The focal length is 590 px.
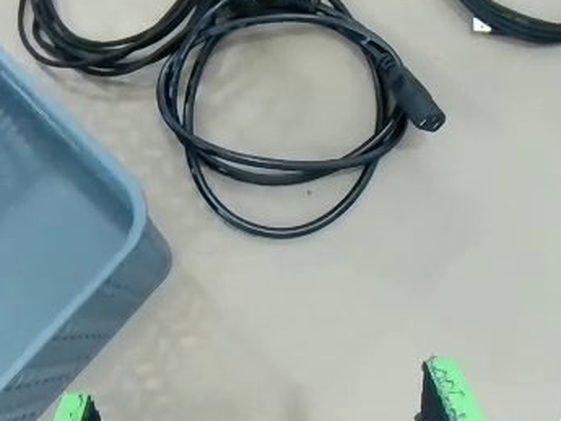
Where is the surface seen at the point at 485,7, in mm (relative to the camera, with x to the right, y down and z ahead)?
(145, -142, 381)

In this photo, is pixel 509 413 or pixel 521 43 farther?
pixel 521 43

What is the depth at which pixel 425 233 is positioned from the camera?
0.364 m

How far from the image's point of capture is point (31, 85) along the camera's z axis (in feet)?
0.833

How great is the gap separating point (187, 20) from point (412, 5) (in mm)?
160

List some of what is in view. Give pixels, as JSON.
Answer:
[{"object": "cables", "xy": [290, 103]}]

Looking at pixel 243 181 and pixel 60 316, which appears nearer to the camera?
pixel 60 316

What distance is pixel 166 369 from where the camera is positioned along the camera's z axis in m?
0.347

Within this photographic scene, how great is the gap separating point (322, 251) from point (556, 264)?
0.157 metres

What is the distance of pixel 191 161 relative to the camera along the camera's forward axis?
36.4 centimetres

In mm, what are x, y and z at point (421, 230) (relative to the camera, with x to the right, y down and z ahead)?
(89, 12, 365)

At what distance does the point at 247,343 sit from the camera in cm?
35.0

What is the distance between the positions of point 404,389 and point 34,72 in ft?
1.082

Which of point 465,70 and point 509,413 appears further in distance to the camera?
point 465,70

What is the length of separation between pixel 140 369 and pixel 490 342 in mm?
219

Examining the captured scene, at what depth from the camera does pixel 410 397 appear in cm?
34.3

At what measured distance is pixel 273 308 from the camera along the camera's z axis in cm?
35.5

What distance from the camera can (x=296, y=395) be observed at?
34.4 centimetres
